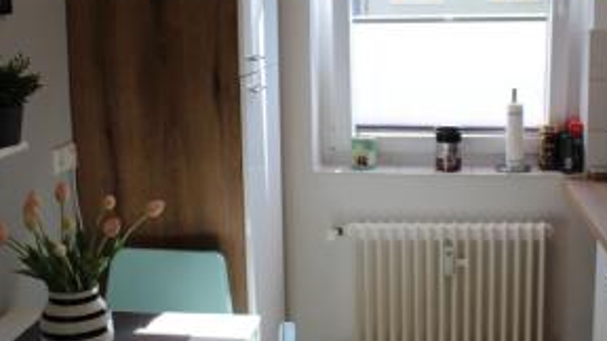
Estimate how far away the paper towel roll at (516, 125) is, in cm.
344.1
